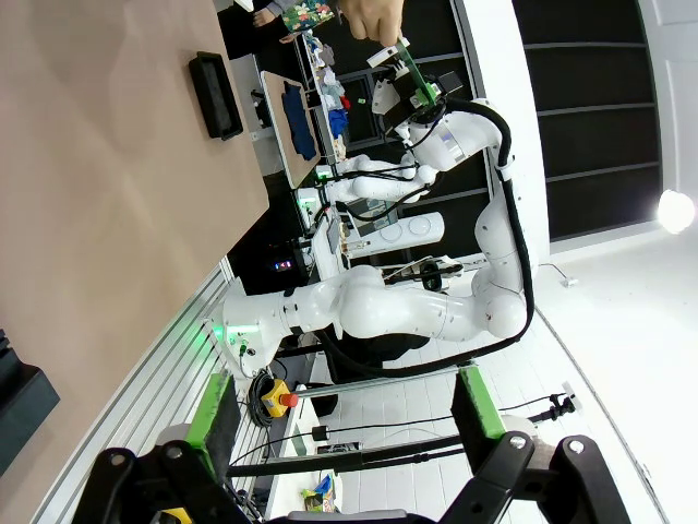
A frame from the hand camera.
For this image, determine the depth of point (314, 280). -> Roughly 2.33m.
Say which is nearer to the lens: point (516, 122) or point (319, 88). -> It's point (319, 88).
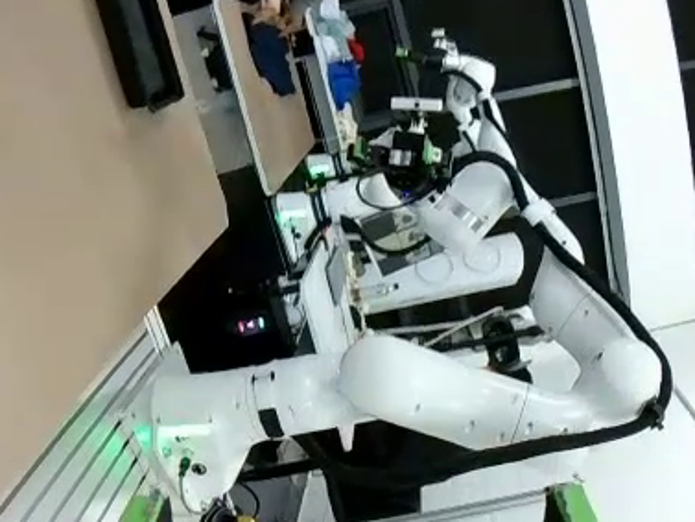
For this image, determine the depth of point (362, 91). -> Roughly 4.68m.
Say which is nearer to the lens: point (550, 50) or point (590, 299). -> It's point (590, 299).
